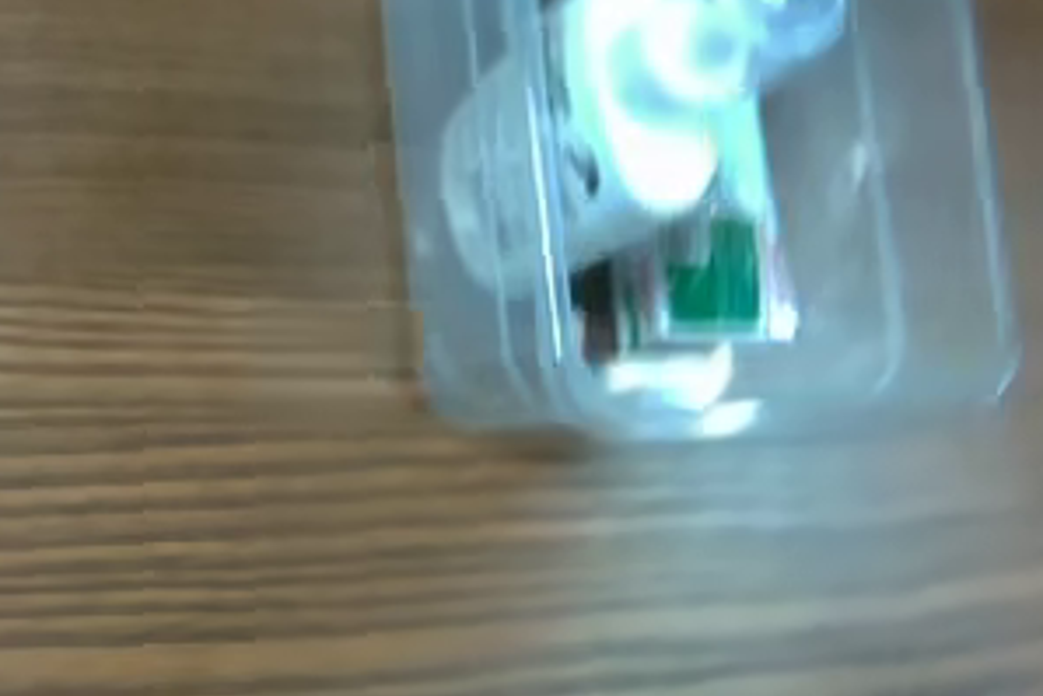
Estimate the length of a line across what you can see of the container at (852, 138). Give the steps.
Actual size ≈ 15.7 cm
Edge pixels: (392, 108), (974, 58)
Apparent size = √((974 - 392)² + (108 - 58)²) = 584 px
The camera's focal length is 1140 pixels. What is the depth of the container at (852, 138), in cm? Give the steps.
Distance = focal length × actual size / apparent size = 1140 × 15.7 / 584 = 30.6 cm
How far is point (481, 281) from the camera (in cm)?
31.0
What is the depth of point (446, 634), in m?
0.32
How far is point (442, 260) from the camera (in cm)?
33.4
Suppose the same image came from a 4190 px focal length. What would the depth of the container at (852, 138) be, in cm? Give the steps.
Distance = focal length × actual size / apparent size = 4190 × 15.7 / 584 = 112.6 cm
